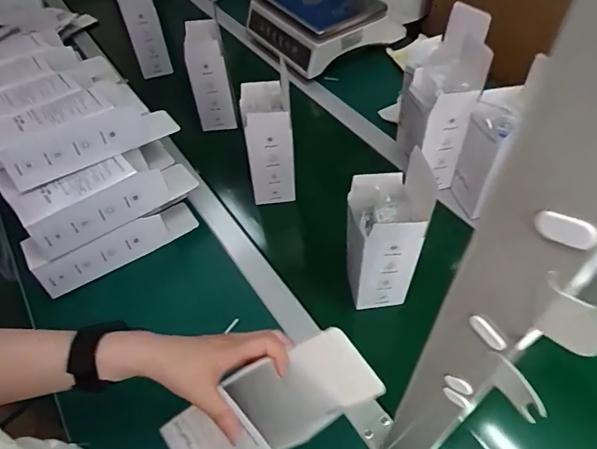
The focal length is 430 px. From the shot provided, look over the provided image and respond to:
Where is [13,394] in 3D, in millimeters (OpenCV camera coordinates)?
(-251, 150, 380)

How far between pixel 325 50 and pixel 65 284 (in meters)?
0.678

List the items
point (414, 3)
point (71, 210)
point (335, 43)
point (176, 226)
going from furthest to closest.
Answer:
point (414, 3)
point (335, 43)
point (176, 226)
point (71, 210)

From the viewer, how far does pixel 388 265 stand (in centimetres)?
54.7

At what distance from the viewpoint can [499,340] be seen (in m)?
0.193

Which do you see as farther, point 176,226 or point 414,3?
point 414,3

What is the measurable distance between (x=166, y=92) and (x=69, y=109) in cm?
46.3

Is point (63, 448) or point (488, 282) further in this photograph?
point (63, 448)

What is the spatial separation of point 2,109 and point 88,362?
437 mm

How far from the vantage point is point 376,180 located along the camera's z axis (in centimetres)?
52.2

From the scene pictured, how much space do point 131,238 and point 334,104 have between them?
491 millimetres

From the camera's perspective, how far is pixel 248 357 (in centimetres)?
36.6

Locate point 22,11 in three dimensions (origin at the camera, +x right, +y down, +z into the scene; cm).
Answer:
(-62.9, -48.5, 98.2)

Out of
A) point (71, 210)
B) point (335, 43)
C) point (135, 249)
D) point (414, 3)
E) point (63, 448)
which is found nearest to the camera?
point (63, 448)

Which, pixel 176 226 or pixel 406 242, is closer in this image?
pixel 406 242

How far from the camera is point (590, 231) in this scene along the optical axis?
0.418 feet

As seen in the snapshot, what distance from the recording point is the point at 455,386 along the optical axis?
246 mm

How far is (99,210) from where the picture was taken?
615mm

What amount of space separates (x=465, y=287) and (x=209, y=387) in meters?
0.250

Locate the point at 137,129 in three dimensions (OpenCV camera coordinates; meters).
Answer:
(-0.242, -0.143, 0.645)

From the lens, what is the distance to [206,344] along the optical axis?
375mm

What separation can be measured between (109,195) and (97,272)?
13.3cm

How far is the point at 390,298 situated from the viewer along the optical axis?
1.988 ft
